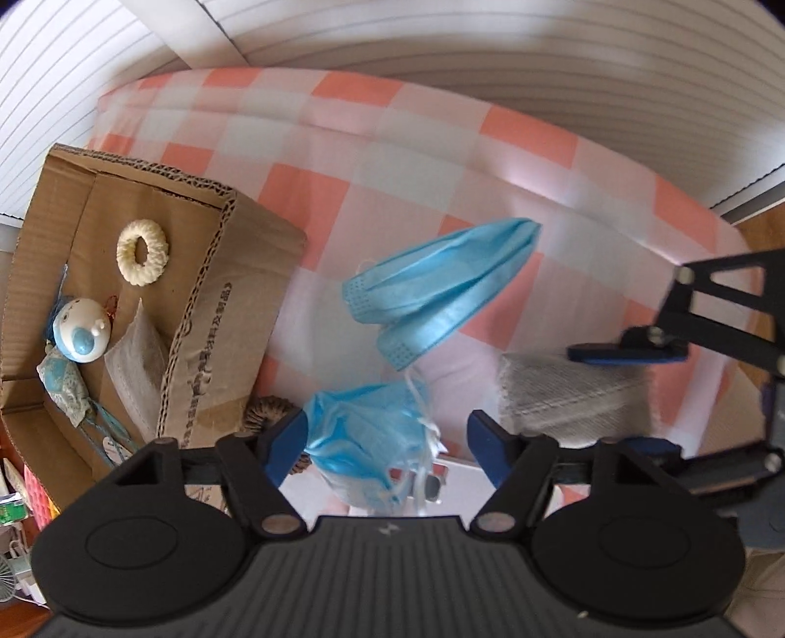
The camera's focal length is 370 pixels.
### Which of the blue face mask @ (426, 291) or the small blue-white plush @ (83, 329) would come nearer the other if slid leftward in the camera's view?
The blue face mask

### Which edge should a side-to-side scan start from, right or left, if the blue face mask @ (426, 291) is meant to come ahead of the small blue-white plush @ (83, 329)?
Right

